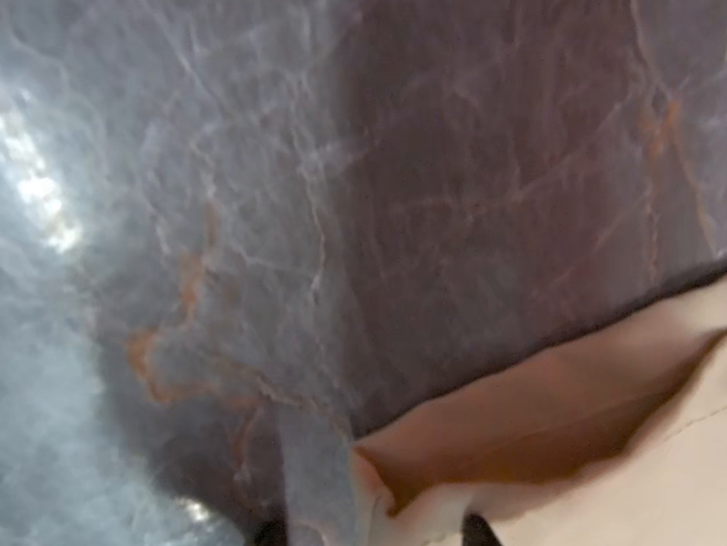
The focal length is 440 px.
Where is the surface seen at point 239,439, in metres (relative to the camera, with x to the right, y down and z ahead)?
(-0.023, 0.030, 0.084)

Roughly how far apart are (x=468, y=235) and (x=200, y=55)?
0.165ft

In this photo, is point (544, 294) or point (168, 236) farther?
point (544, 294)

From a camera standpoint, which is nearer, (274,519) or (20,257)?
(20,257)

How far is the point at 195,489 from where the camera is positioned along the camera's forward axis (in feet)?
0.279

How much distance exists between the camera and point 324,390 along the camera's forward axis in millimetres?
85

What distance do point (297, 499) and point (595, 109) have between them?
0.091 meters

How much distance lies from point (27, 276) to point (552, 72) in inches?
3.44

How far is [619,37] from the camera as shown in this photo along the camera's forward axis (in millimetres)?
76

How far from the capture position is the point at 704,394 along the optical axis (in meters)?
0.104

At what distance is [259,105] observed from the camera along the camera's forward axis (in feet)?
0.217

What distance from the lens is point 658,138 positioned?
0.085 metres

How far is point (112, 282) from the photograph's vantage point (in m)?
0.069

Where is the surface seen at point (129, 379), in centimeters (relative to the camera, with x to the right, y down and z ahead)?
(-3.9, 1.7, 7.5)

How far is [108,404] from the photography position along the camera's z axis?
7.5cm

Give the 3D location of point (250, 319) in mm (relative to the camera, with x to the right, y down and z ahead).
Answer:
(-19, 8, 77)

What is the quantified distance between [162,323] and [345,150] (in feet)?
0.130

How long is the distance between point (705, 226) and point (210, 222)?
0.101 m

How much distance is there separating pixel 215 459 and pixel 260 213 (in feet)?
0.148

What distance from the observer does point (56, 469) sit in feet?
0.252

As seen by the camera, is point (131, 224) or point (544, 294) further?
point (544, 294)
